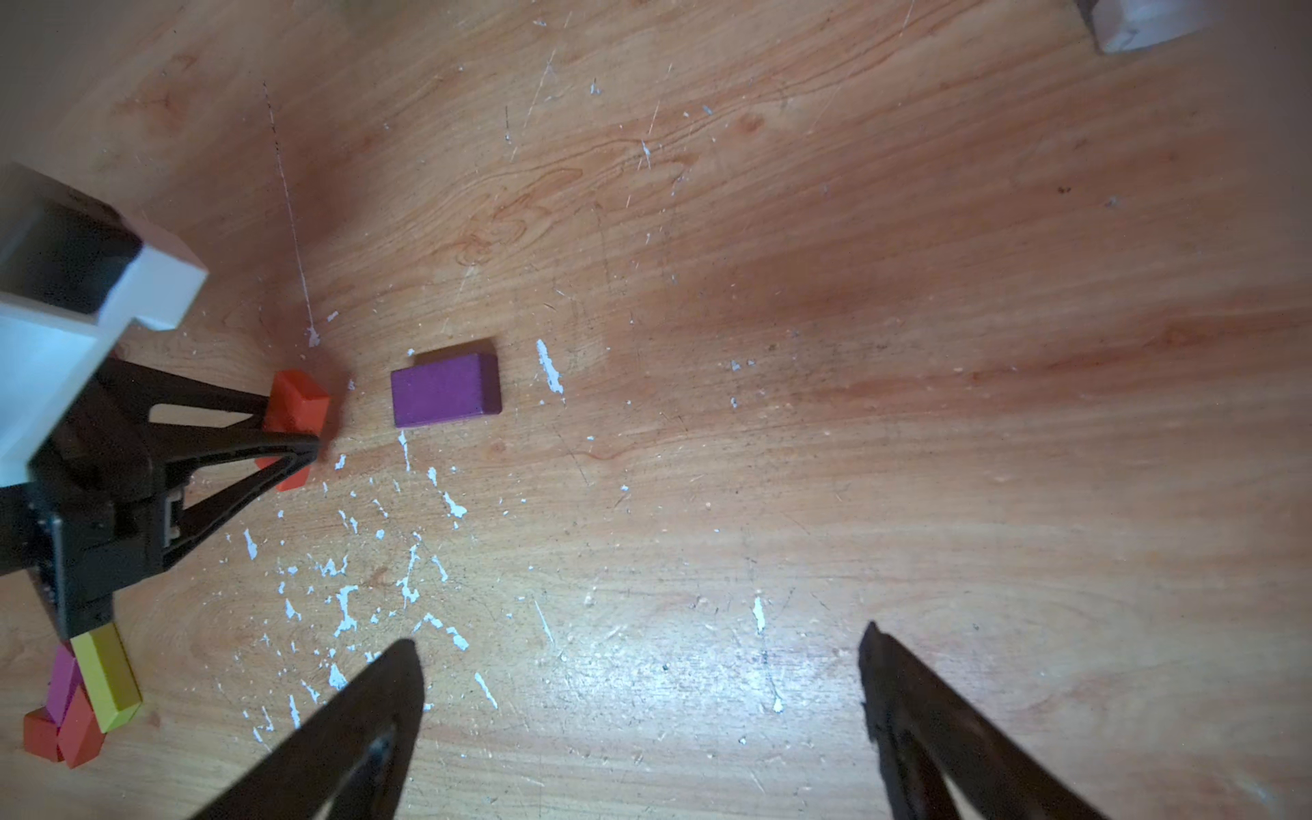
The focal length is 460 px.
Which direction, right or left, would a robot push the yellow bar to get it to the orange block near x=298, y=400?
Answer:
Right.
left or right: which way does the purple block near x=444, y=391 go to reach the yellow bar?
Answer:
Left.
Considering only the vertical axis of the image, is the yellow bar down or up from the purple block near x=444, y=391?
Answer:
Down.
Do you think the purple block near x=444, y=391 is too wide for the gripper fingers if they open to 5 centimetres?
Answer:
Nope.
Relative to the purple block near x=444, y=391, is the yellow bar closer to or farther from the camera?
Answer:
Farther.
